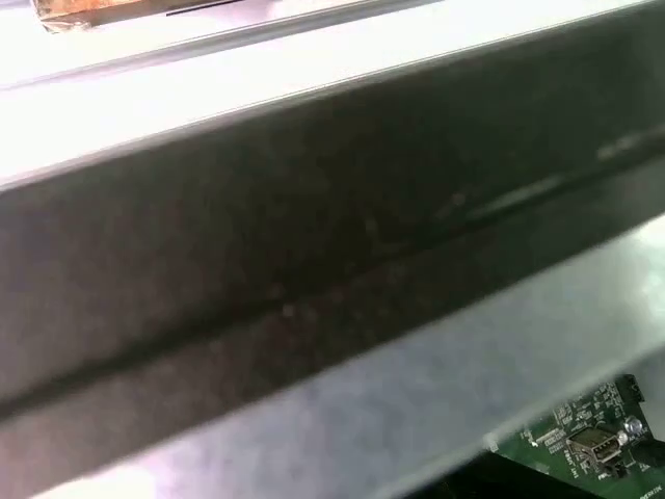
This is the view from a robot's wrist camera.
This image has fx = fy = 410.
Of the point at <329, 38> and the point at <618, 445>, the one with the larger depth is the point at <329, 38>.
In camera coordinates, the point at <147, 33> has a depth of 0.191 metres.
Seen from the camera, the point at <80, 48> lies at a depth of 0.185 metres.
The point at <633, 474> is at a depth of 0.185 metres.
The range from the camera to the point at <560, 437> is 0.181 metres.
The z-distance from the camera to the point at <616, 375> is 0.188 metres.
